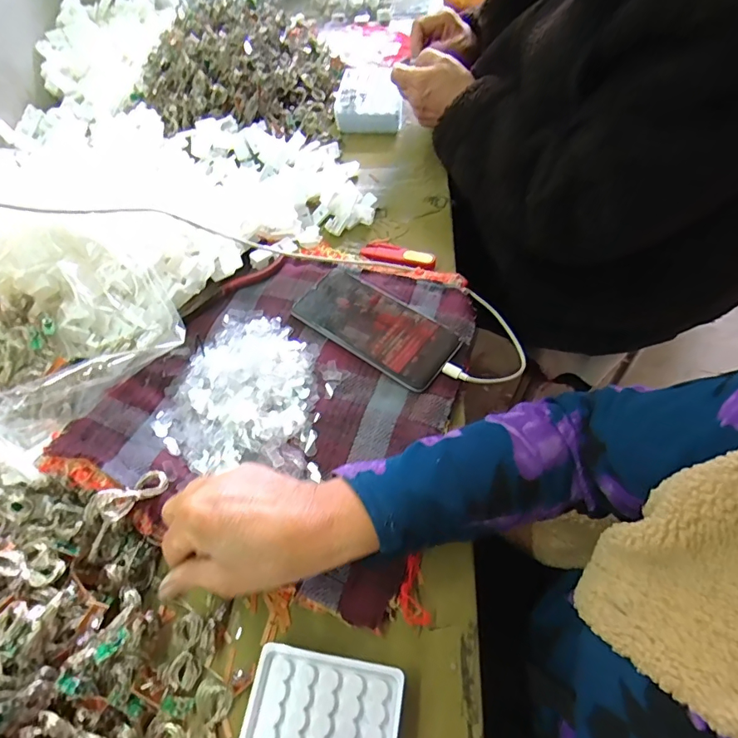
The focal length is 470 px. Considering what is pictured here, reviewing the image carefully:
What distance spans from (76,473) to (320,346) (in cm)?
22.2

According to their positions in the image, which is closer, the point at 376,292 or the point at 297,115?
the point at 376,292

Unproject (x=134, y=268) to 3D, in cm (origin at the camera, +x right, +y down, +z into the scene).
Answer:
(-23.7, -10.2, 47.0)

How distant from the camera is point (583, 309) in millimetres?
634

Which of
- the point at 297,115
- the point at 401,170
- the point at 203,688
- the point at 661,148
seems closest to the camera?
the point at 203,688

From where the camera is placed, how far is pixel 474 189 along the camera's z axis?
0.58 metres

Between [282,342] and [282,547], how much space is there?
221 millimetres

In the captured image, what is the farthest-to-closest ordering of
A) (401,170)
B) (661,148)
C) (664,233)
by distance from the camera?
(401,170)
(664,233)
(661,148)

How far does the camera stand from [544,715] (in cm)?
36.3

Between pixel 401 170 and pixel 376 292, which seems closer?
pixel 376 292

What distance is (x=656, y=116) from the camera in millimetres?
404

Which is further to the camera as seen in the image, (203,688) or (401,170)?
(401,170)

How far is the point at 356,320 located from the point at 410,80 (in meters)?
0.34

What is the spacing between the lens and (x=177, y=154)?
58.5cm

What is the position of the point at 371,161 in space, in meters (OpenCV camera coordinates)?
(0.003, -0.301, 0.677)

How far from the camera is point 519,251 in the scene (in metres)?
0.58

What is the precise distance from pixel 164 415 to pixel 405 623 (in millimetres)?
261

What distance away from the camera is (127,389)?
1.381 feet

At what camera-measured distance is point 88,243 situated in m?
0.45

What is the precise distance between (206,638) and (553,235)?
514mm

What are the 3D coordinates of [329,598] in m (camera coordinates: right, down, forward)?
(-0.028, 0.162, 0.329)

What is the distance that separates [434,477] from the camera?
1.013 ft

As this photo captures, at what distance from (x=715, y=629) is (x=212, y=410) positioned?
0.36 metres
